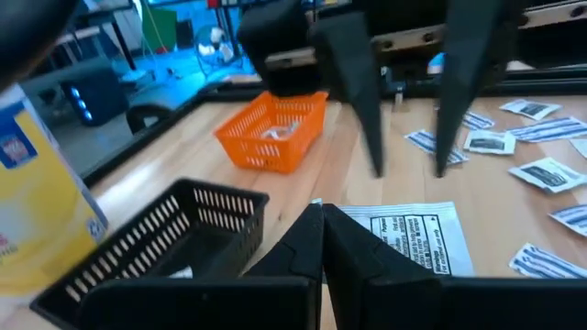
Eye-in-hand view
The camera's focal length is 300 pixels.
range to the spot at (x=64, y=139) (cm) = 310.2
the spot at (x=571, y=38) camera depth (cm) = 13.5
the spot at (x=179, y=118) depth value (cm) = 61.5
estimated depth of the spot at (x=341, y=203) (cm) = 33.0
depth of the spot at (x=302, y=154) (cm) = 41.5
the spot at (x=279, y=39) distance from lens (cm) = 16.7
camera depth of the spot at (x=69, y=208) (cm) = 26.9
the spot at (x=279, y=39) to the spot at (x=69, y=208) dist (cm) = 24.9
